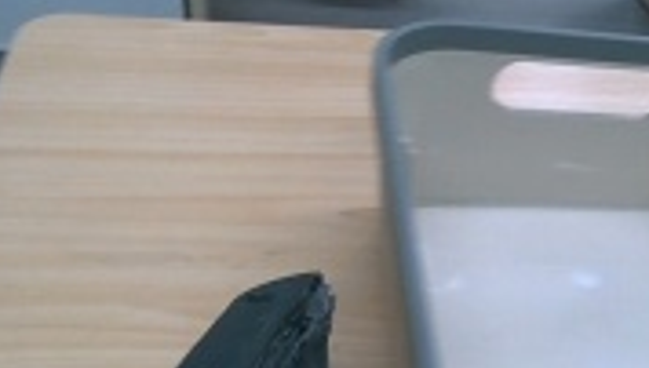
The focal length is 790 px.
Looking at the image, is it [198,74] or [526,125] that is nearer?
[526,125]

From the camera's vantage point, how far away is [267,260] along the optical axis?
1.097ft

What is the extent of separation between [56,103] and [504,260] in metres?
0.231

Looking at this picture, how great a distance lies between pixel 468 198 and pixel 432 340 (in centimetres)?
18.6

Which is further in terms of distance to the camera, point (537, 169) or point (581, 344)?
point (537, 169)

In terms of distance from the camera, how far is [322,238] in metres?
0.347

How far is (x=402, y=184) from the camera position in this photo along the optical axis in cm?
23.8

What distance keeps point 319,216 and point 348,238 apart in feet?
0.063

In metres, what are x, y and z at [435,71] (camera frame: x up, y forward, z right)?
(0.046, 0.331, 0.047)

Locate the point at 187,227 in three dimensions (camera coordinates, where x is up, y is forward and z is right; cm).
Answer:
(-1.9, 34.9, -5.6)

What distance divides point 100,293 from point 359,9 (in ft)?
5.333

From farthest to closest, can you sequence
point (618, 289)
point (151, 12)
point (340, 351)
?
1. point (151, 12)
2. point (618, 289)
3. point (340, 351)

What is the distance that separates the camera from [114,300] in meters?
0.314

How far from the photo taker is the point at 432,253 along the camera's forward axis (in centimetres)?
34.1

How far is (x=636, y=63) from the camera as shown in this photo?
33.3 centimetres

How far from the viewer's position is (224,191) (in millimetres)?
370

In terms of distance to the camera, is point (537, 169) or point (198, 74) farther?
point (198, 74)

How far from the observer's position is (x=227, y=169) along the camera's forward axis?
0.384 metres

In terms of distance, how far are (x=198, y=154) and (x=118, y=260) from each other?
0.079 metres

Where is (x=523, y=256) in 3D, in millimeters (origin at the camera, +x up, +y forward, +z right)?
(-32, 342, 88)

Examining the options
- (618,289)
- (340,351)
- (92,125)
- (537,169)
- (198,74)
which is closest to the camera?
(340,351)

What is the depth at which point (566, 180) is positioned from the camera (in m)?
0.362

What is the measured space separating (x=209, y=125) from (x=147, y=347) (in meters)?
0.146
